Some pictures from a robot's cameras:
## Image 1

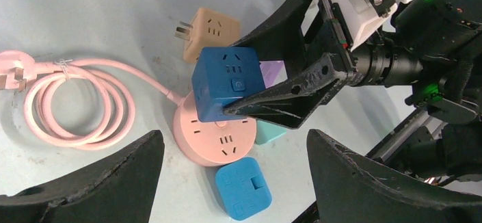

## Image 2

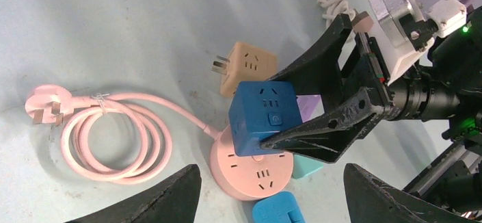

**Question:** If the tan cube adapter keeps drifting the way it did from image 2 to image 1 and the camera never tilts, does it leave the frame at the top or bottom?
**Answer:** top

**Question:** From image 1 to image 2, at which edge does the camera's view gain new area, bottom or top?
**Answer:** top

